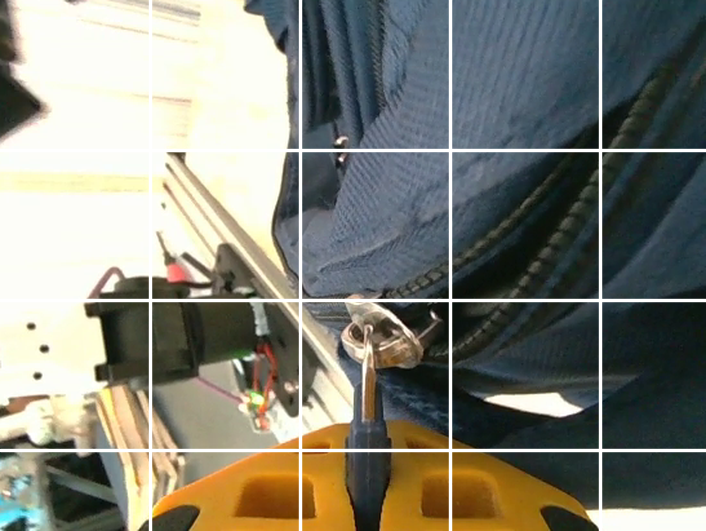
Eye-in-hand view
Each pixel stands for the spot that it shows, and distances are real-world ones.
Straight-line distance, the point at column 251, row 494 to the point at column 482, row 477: three centimetres.
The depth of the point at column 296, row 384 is forty-four centimetres.
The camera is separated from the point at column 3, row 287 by sixty-five centimetres.
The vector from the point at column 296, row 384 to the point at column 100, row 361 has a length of fifteen centimetres.
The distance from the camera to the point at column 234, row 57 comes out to fifty centimetres.
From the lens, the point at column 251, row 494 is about seven centimetres away.
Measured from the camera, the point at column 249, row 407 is fifty centimetres away.
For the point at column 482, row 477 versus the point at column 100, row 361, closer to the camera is the point at column 482, row 477.
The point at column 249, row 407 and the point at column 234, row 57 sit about thirty-four centimetres from each other.
